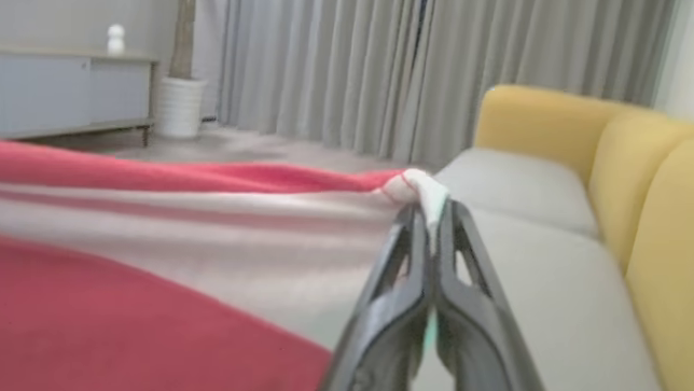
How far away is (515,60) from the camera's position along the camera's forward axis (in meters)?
3.280

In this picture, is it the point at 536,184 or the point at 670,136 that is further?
the point at 536,184

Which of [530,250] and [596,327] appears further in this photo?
[530,250]

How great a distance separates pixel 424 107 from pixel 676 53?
157.7 cm

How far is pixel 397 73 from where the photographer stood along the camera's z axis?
3.572 metres

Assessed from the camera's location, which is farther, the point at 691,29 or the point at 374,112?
the point at 374,112

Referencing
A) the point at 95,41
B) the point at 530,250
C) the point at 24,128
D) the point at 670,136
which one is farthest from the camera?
the point at 95,41

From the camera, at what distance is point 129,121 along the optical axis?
2901 millimetres

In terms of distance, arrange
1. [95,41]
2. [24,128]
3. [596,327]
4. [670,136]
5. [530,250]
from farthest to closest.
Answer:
1. [95,41]
2. [24,128]
3. [670,136]
4. [530,250]
5. [596,327]

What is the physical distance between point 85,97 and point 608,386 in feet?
8.449

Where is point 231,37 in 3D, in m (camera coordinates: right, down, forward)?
(-0.823, -1.144, 3.946)

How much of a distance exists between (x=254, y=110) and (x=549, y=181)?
2596mm

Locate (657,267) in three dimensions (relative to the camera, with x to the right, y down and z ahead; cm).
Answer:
(62.1, 14.7, 99.2)

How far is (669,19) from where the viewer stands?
114.47 inches

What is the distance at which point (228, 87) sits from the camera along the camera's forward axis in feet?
13.187

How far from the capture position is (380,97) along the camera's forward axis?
11.964 ft

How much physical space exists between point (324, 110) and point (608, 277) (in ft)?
9.721

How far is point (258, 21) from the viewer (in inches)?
151.77

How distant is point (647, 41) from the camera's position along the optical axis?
9.764ft

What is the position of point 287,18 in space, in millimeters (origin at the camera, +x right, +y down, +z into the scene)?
(-413, -1240, 3777)

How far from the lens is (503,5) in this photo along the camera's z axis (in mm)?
3241

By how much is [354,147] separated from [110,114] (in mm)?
1565

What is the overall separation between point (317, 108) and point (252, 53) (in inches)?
24.34
